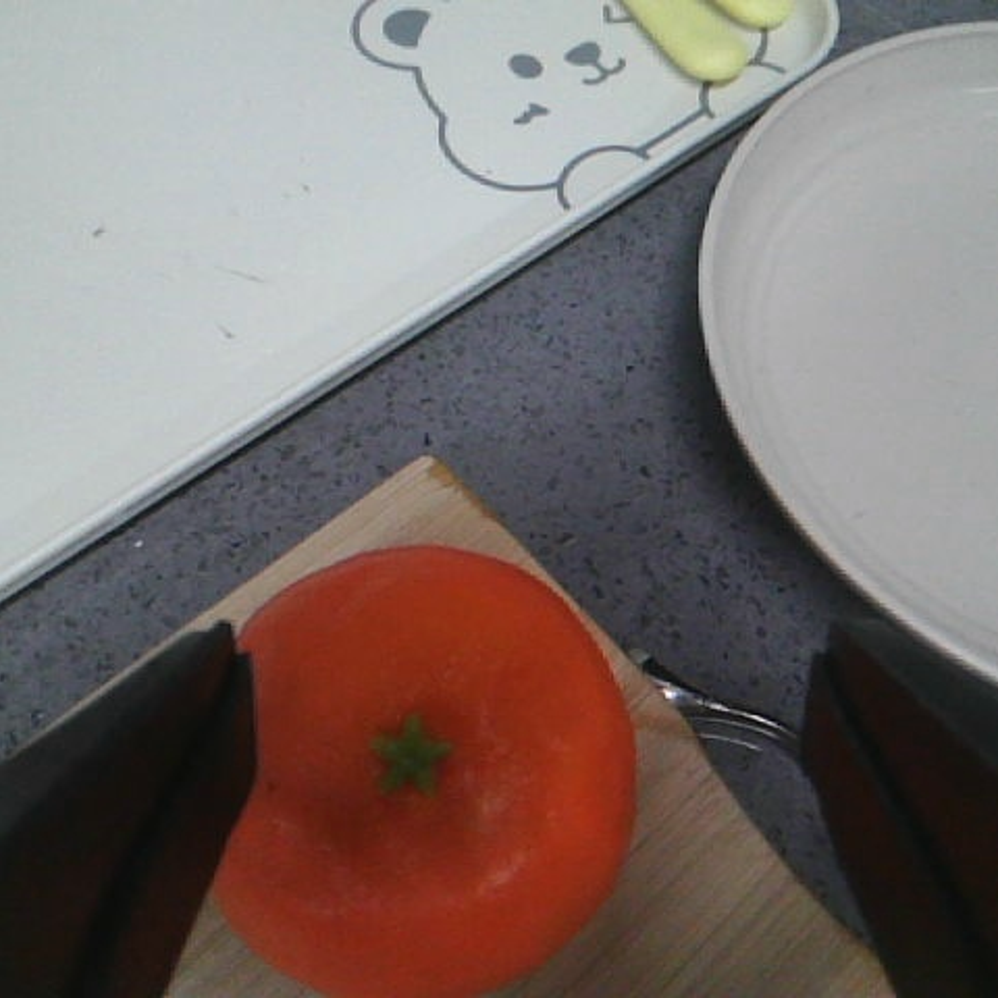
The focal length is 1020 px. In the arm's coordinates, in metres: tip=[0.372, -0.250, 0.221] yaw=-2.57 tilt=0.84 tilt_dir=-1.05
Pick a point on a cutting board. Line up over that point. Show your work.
Cutting board: at (707, 915)
Going straight down, the gripper lands at: (507, 792)
Gap right in the image ~ 0.040 m
Gap up in the image ~ -0.012 m
Image right, in the arm's axes = (cos(yaw), sin(yaw)) = (cos(-2.57), sin(-2.57)) = (-0.841, -0.541)
Image up, in the arm's axes = (-sin(yaw), cos(yaw)) = (0.541, -0.841)
Move = gap right * image right + gap up * image up = 0.040 * (-0.841, -0.541) + (-0.012) * (0.541, -0.841) = (-0.040, -0.012) m
Goal = tip + move = (0.372, -0.250) + (-0.040, -0.012) = (0.332, -0.262) m
Length of the move = sqrt((-0.040)**2 + (-0.012)**2) = 0.042 m
Lined up before the move (within 0.02 m)? 0.042 >= 0.02, so no
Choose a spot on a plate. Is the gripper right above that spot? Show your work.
Plate: at (949, 244)
Going straight down, the gripper lands at: (507, 792)
Gap right in the image ~ 0.118 m
Gap up in the image ~ 0.154 m
Image right, in the arm's axes = (cos(yaw), sin(yaw)) = (cos(-2.57), sin(-2.57)) = (-0.841, -0.541)
Image up, in the arm's axes = (-sin(yaw), cos(yaw)) = (0.541, -0.841)
Move = gap right * image right + gap up * image up = 0.118 * (-0.841, -0.541) + 0.154 * (0.541, -0.841) = (-0.016, -0.193) m
Goal = tip + move = (0.372, -0.250) + (-0.016, -0.193) = (0.356, -0.443) m
Length of the move = sqrt((-0.016)**2 + (-0.193)**2) = 0.194 m
Lined up (within 0.02 m)? 0.194 >= 0.02, so no
